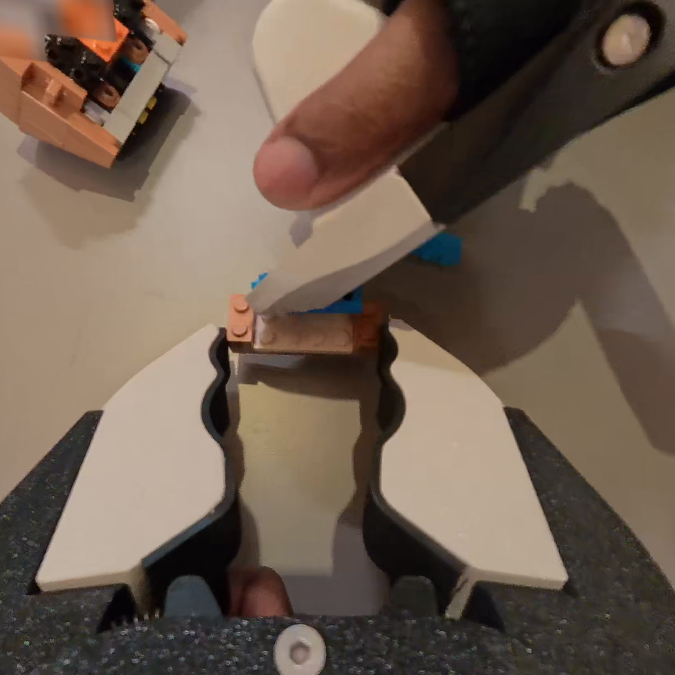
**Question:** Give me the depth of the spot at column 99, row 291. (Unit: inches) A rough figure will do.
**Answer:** 6 inches

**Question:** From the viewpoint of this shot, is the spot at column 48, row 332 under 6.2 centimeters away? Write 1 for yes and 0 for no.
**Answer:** 0

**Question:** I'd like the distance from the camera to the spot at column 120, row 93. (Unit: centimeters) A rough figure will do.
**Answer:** 17 centimeters

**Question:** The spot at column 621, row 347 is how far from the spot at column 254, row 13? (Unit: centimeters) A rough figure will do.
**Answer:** 23 centimeters

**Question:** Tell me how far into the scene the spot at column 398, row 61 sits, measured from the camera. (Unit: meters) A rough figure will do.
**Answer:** 0.08 meters

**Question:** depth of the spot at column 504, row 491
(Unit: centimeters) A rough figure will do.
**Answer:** 7 centimeters

